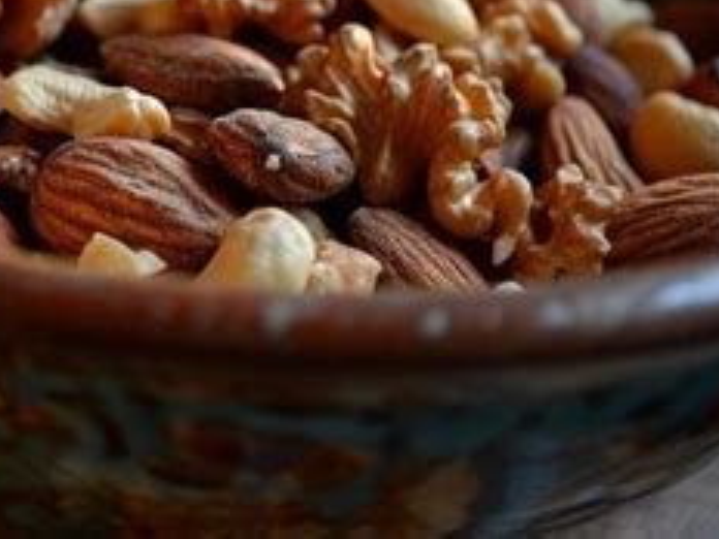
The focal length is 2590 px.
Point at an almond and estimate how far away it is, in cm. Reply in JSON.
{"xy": [128, 199], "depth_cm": 27.4}
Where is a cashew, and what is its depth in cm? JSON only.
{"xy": [82, 106], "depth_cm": 29.2}
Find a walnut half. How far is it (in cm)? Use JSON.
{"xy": [416, 131], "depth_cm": 28.9}
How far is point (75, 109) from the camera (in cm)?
29.3
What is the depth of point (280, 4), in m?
0.310
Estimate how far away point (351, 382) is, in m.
0.231
